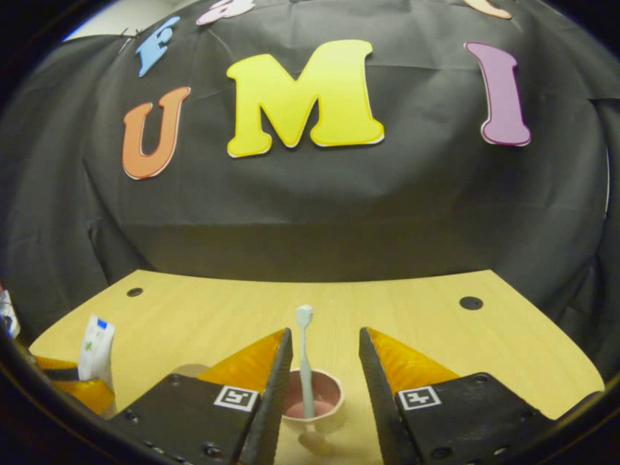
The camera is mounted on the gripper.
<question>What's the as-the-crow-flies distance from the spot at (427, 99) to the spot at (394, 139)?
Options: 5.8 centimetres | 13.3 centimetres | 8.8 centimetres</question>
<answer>13.3 centimetres</answer>
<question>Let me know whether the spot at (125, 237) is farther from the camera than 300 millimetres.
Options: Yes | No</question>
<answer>Yes</answer>
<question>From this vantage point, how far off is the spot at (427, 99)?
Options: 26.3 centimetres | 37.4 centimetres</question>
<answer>37.4 centimetres</answer>
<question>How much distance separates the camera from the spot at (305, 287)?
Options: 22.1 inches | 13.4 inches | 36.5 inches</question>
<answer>22.1 inches</answer>
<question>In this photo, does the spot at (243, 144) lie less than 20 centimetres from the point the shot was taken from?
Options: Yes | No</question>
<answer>No</answer>
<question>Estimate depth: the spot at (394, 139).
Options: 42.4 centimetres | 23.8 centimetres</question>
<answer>42.4 centimetres</answer>
